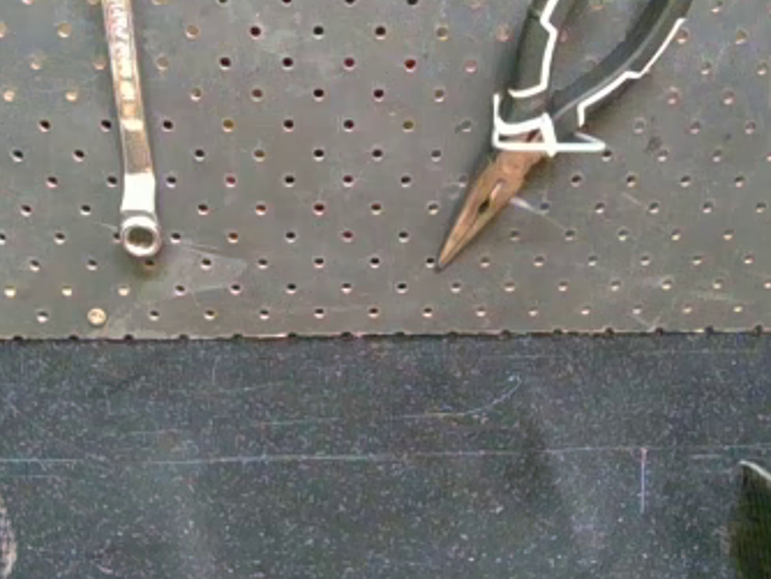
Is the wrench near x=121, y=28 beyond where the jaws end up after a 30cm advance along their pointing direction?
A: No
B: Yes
A: No
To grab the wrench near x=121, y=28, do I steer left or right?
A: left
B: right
A: left
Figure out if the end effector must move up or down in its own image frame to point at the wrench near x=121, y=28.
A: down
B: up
B: up
